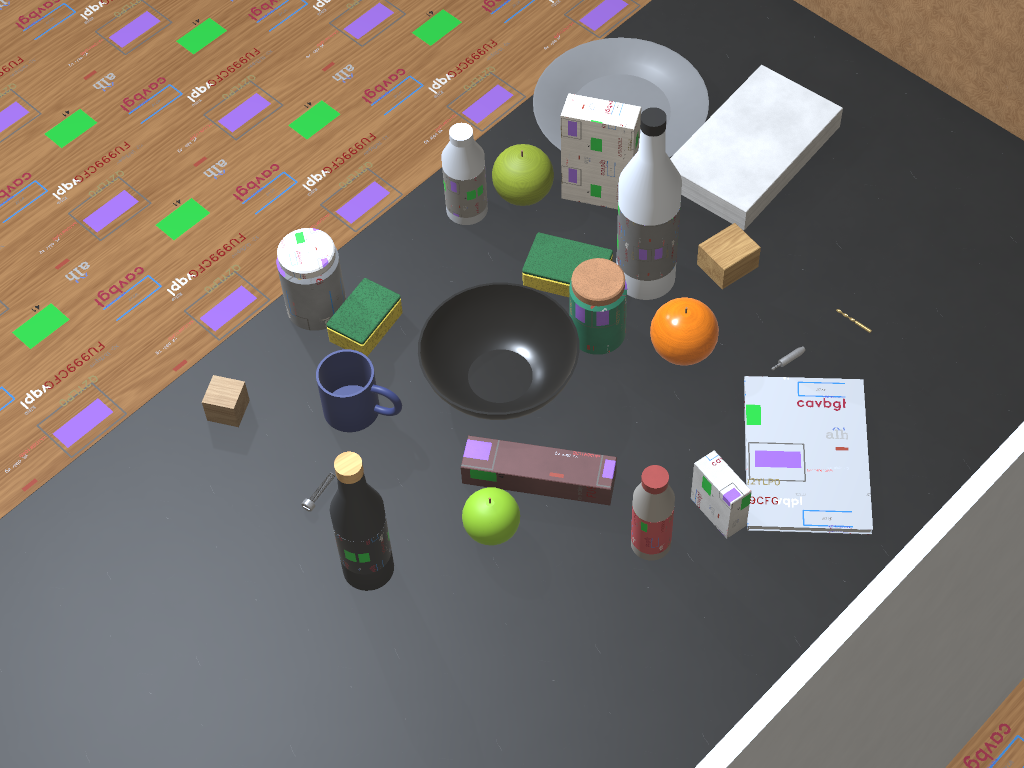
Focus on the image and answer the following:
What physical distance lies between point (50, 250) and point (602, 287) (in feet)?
4.876

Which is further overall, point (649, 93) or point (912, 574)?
point (649, 93)

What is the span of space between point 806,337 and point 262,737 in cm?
83.3

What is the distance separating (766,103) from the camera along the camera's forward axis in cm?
248.9

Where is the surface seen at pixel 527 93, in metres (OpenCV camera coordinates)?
(0.030, -0.557, 3.546)

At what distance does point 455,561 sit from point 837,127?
2.718 feet

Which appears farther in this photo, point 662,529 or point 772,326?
point 772,326

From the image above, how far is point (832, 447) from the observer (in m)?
2.213

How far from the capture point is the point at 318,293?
7.477 ft

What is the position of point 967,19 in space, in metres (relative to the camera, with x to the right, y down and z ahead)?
(0.596, -0.477, 2.421)

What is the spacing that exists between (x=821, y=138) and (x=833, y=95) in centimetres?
10.2

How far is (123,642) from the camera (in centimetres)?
210.9

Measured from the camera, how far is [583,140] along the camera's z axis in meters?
2.349

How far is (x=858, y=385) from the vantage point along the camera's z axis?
2262 mm

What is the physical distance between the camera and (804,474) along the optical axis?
86.36 inches

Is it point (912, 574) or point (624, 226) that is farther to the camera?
point (624, 226)

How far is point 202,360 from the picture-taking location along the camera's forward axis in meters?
2.326

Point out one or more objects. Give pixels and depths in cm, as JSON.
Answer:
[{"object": "bottle", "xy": [652, 514], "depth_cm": 206.1}, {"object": "book", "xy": [807, 455], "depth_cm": 220.8}]
